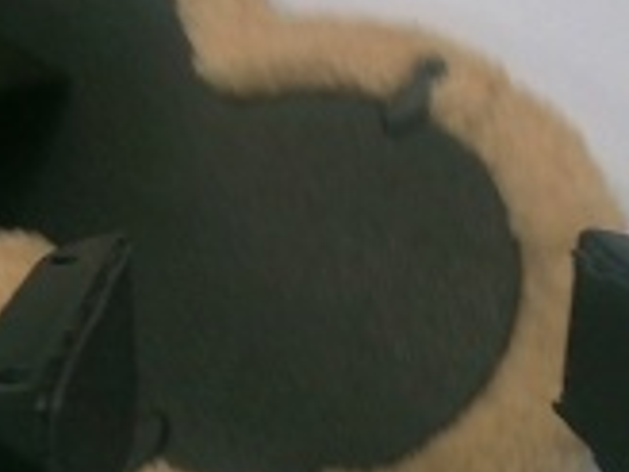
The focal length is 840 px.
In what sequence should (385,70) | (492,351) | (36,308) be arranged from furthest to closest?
(385,70) → (492,351) → (36,308)

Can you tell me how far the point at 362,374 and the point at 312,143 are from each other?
5.3 cm

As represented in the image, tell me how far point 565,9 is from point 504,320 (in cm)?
11.6

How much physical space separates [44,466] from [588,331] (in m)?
0.058

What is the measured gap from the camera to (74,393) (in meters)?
0.072

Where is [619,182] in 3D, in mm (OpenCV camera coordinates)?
(72, -13, 200)

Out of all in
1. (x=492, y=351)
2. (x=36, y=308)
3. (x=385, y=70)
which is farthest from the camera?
(x=385, y=70)

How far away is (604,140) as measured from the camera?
0.206 meters

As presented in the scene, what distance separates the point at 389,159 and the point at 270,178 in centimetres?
2.5

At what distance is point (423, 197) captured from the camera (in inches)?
6.59

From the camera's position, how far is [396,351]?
15.1cm

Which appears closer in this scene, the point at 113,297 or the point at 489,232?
the point at 113,297

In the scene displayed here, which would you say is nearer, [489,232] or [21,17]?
[489,232]

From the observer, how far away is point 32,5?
8.30 inches

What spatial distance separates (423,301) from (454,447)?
2.8 cm

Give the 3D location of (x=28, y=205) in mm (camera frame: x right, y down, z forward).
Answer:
(-62, -7, 177)

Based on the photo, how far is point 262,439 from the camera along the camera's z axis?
146 millimetres

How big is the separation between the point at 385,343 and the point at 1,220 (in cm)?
8.6

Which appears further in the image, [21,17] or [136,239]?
[21,17]

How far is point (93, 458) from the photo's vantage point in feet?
0.256

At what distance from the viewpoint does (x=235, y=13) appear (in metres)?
0.196

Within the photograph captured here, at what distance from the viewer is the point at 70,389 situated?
71 mm

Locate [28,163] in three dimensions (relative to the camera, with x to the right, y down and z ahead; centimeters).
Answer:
(-6.4, -1.6, 18.4)
